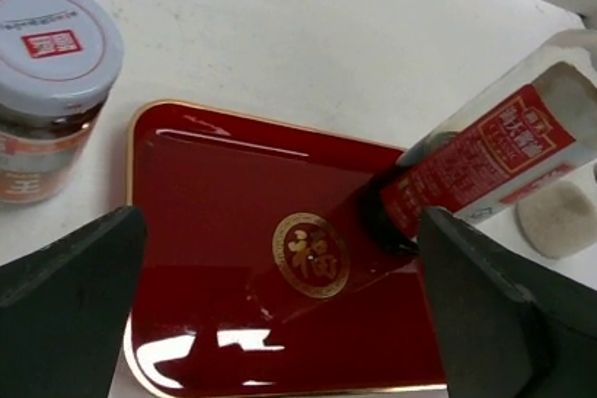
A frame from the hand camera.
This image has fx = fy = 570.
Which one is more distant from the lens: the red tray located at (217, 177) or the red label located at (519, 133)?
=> the red tray
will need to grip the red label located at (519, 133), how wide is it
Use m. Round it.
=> 0.04 meters
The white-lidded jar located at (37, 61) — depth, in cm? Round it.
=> 21 centimeters
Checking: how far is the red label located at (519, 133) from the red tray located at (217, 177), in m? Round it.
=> 0.17 meters
